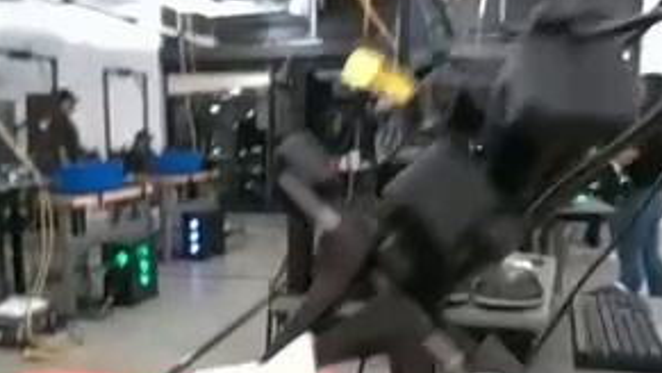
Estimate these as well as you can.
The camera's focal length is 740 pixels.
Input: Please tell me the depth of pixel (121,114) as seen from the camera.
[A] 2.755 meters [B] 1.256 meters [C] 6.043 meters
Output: C
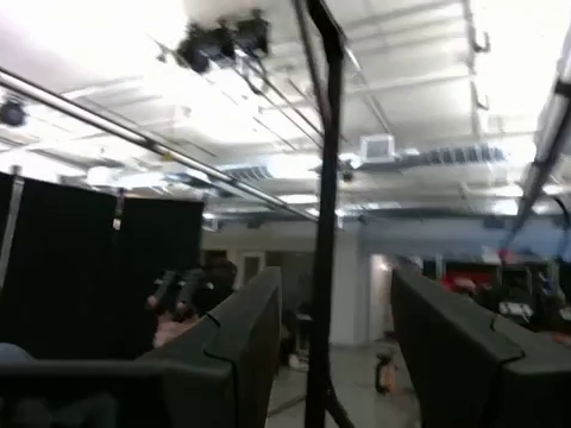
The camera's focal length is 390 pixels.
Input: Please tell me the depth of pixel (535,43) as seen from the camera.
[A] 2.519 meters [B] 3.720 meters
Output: A
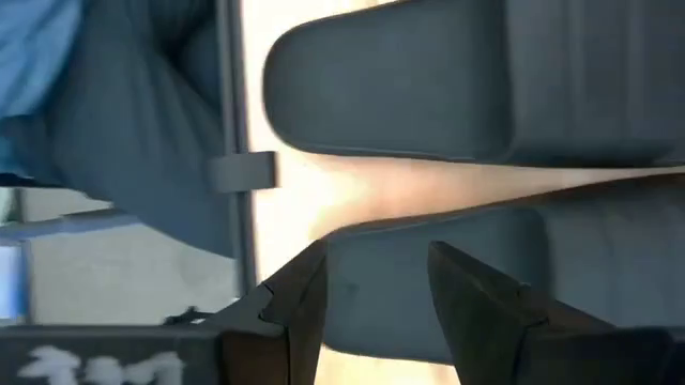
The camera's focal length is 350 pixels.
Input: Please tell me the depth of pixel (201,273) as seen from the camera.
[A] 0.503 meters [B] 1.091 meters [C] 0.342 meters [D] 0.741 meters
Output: B
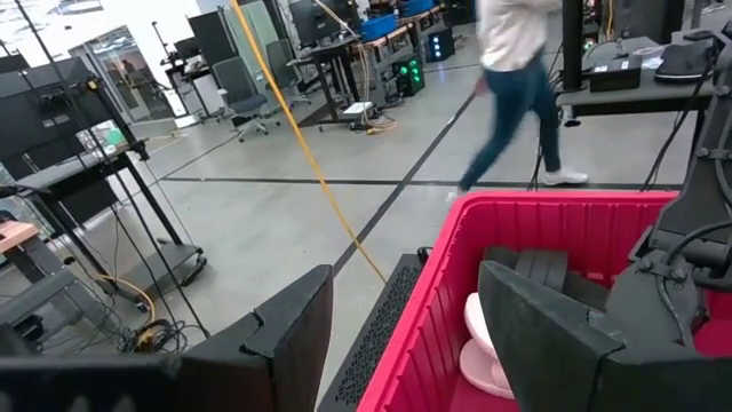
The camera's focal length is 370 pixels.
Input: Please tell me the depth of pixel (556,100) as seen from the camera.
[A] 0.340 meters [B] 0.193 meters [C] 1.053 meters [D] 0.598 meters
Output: C
